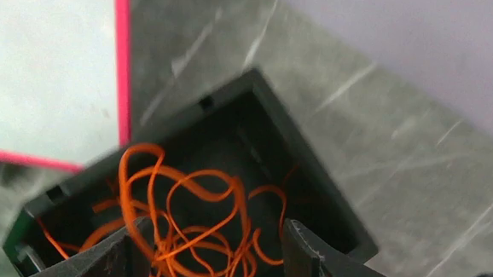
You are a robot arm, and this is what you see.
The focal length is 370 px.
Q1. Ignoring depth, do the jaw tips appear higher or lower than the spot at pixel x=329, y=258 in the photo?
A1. higher

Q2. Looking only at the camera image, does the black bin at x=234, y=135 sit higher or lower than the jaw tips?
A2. higher

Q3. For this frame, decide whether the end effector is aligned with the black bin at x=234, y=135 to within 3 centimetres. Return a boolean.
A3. false

